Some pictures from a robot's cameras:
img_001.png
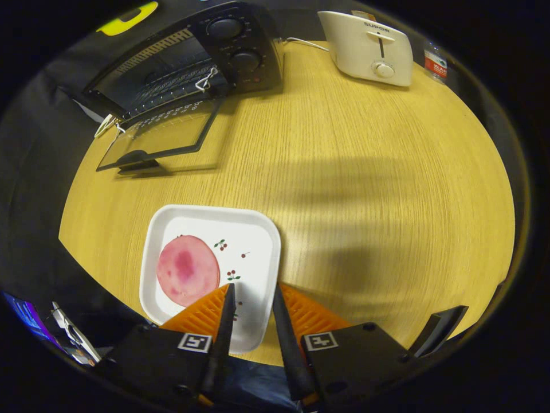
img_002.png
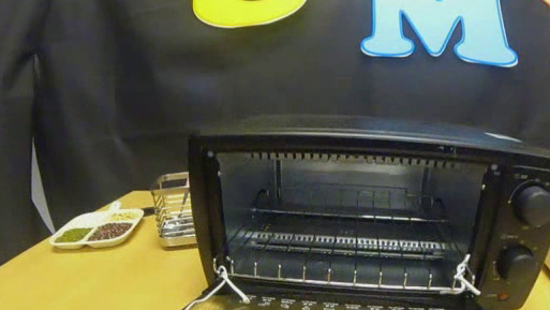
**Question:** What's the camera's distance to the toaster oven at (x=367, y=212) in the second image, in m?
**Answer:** 0.480

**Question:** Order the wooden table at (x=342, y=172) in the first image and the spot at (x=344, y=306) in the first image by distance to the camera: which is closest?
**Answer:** spot at (x=344, y=306) in the first image

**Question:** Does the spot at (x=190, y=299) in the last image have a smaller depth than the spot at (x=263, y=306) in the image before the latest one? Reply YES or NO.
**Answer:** NO

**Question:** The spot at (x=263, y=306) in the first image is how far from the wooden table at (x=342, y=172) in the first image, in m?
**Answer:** 0.164

